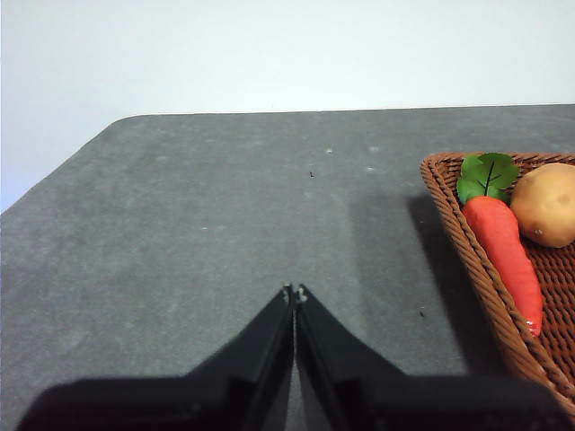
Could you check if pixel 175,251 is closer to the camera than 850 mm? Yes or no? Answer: Yes
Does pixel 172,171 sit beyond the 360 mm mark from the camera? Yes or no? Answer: Yes
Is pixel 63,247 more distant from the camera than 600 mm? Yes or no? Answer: No
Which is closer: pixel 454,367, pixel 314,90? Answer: Pixel 454,367
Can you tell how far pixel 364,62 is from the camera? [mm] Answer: 694 mm
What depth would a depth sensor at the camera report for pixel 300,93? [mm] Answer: 720 mm
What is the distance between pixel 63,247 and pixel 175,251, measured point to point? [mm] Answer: 106 mm
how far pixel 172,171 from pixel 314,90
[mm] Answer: 317 mm
